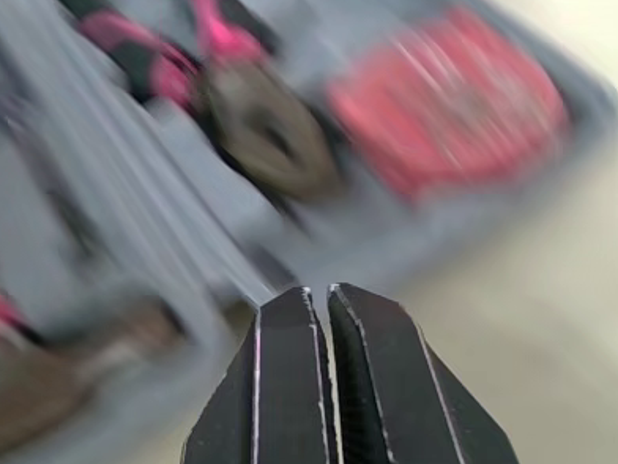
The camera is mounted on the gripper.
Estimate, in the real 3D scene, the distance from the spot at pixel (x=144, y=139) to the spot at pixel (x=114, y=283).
About 4.2 cm
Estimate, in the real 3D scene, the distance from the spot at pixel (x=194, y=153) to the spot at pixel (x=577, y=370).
About 11.3 cm
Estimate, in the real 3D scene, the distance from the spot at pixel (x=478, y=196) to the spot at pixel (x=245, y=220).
About 6.0 cm
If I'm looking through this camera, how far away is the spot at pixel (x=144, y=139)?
About 17.0 cm
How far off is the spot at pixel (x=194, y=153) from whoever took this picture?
About 17.0 cm
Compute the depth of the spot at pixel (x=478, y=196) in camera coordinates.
About 16.3 cm
